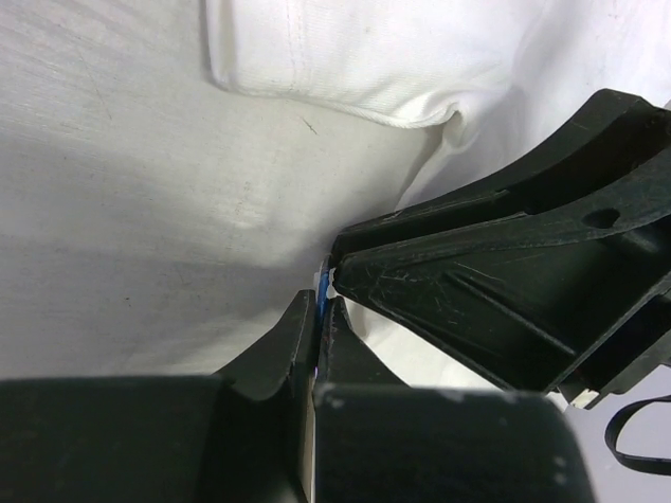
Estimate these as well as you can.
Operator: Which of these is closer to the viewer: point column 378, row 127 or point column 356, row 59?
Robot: point column 356, row 59
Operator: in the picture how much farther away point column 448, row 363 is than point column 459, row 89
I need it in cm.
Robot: approx. 13.4 cm
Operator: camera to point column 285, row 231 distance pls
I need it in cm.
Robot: approx. 13.9 cm
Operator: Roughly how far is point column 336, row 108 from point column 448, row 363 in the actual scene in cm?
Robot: approx. 20.9 cm
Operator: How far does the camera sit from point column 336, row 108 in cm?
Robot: approx. 12.7 cm
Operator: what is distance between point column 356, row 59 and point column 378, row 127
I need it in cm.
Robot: approx. 3.0 cm
